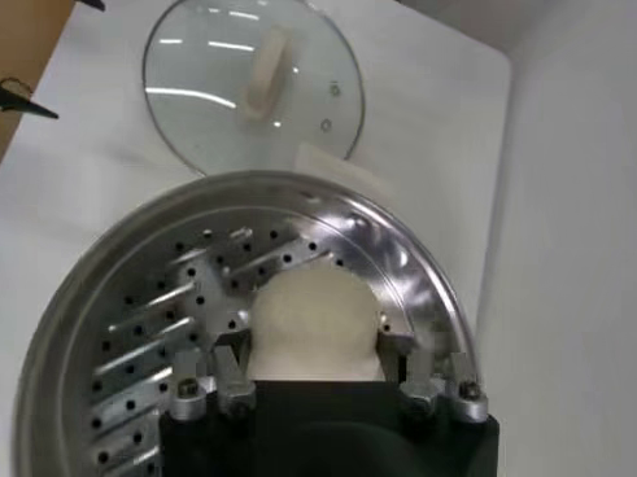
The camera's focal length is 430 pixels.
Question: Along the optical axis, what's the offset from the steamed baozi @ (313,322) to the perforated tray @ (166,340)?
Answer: Approx. 0.090 meters.

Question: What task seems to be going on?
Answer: moving a bun at a steamer

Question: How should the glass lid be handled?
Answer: Lift it by its handle and set it down gently so the glass doesn't break.

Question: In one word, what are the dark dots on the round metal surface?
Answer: holes

